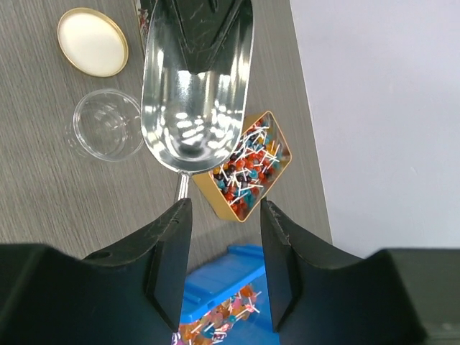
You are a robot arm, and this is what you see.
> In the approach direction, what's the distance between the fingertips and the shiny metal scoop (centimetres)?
4.4 cm or so.
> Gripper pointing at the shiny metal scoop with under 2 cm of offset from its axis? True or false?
false
